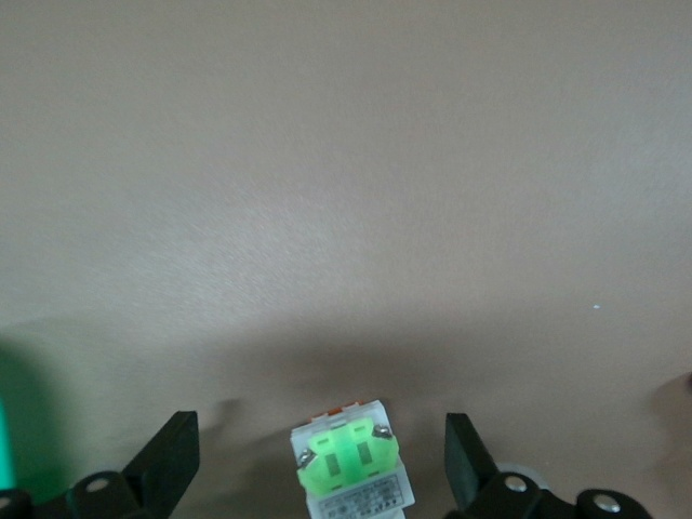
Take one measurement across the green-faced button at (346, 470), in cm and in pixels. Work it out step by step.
Physical size ≈ 3.9 cm
Opposite edges: (300, 485), (399, 454)
Size in pixels = √((399 − 300)² + (485 − 454)²) = 104 px
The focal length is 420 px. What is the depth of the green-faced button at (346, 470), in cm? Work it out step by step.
Distance = focal length × physical size / size in pixels = 420 × 3.9 / 104 = 15.8 cm
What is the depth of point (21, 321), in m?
0.17
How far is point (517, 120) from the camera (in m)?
0.20
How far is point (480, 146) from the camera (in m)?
0.19
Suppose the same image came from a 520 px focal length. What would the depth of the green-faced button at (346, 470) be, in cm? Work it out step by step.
Distance = focal length × physical size / size in pixels = 520 × 3.9 / 104 = 19.5 cm
